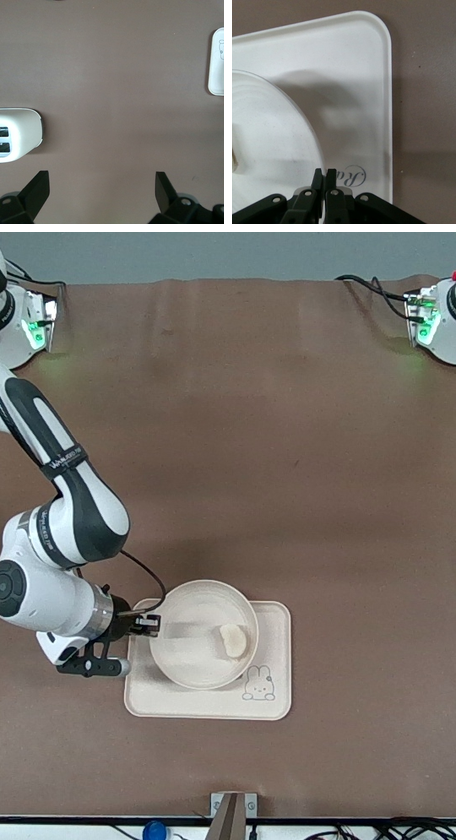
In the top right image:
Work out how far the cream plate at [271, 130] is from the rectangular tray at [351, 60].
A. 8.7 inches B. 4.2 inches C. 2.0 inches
B. 4.2 inches
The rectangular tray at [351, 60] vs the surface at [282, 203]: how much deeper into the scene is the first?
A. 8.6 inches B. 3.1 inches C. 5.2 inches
B. 3.1 inches
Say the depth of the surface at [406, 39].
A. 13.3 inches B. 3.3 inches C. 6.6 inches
C. 6.6 inches
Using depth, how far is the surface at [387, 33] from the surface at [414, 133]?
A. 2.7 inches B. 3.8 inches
B. 3.8 inches
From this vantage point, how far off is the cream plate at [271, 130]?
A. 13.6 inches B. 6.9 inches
B. 6.9 inches
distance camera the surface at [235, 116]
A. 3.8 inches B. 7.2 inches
B. 7.2 inches
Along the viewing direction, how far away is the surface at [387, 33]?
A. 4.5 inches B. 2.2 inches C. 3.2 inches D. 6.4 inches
D. 6.4 inches
